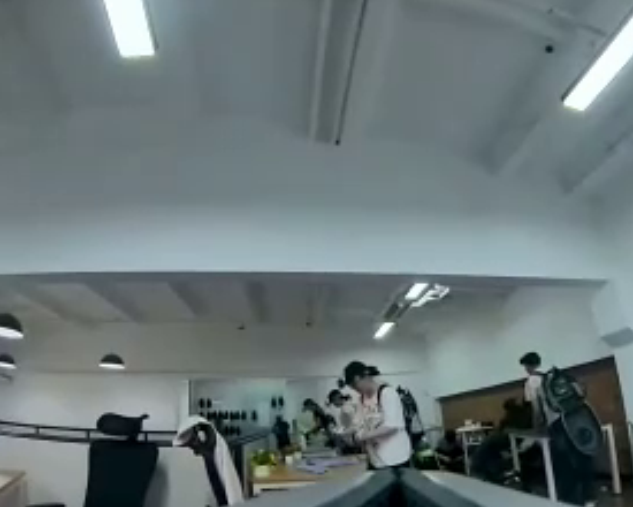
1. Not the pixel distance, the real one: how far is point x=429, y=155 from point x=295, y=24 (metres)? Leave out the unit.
1.61
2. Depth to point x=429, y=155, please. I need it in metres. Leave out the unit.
3.11
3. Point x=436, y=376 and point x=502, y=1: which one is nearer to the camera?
point x=502, y=1
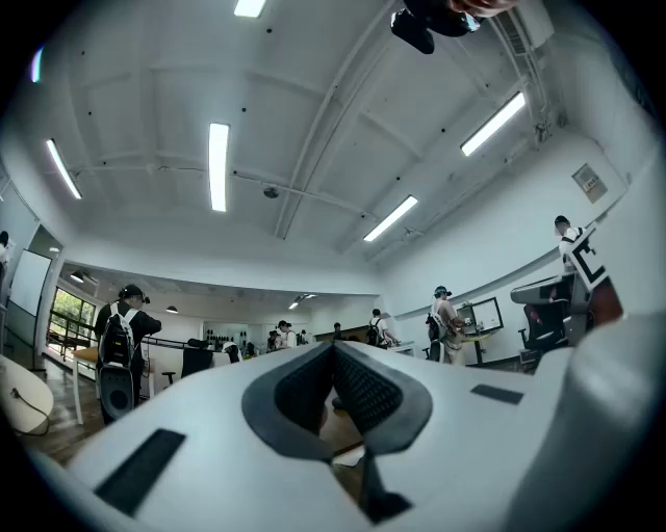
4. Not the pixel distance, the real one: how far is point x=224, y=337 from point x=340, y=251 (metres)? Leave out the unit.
4.79
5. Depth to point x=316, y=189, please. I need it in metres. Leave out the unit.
2.48
